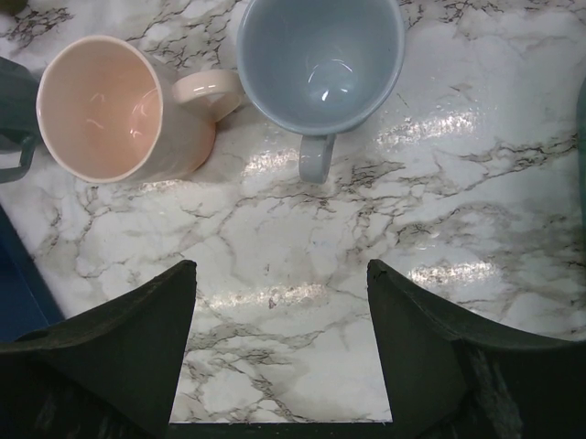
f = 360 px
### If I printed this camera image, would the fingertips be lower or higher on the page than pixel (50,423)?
In the camera image, the fingertips appear higher than pixel (50,423).

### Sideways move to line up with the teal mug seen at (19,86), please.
Probably 203 mm to the left.

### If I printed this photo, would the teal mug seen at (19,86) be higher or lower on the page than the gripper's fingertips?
In the photo, the teal mug seen at (19,86) appears higher than the gripper's fingertips.

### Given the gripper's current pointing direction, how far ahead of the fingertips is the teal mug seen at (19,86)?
Approx. 174 mm.

